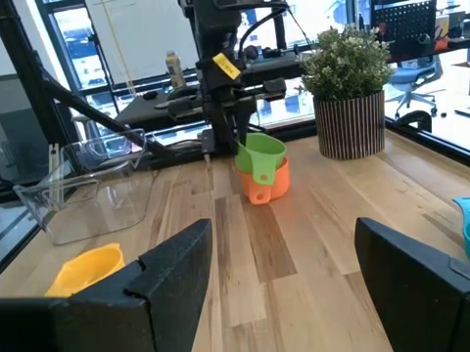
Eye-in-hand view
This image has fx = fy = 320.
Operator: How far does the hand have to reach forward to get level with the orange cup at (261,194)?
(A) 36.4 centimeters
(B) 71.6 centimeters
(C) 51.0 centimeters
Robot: (A)
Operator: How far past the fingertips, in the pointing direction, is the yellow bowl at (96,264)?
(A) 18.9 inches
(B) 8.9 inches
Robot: (B)
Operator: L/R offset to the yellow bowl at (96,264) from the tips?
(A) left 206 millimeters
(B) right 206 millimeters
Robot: (A)
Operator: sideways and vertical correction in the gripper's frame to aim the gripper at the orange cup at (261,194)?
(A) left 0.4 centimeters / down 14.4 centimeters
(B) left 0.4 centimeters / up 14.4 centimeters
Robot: (A)
